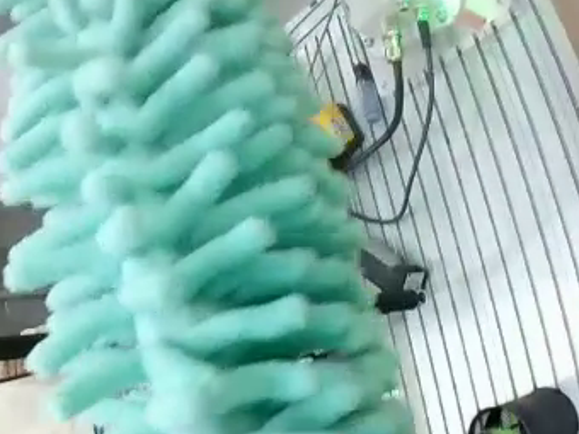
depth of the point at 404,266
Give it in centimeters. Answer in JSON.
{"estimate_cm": 78.4}
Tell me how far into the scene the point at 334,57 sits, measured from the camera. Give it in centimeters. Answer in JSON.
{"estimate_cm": 91.1}
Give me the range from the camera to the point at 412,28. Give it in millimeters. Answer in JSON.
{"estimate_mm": 726}
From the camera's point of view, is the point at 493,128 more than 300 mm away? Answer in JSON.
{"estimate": true}
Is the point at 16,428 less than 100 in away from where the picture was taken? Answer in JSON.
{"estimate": true}
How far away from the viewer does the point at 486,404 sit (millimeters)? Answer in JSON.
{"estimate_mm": 700}
